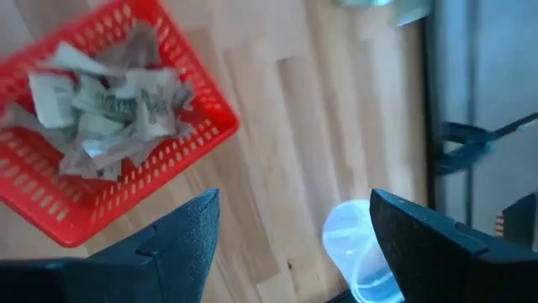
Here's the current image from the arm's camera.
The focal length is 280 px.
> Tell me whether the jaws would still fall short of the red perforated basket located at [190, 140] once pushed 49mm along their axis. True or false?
True
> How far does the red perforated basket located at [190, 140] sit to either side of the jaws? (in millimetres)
Looks like 80mm to the left.
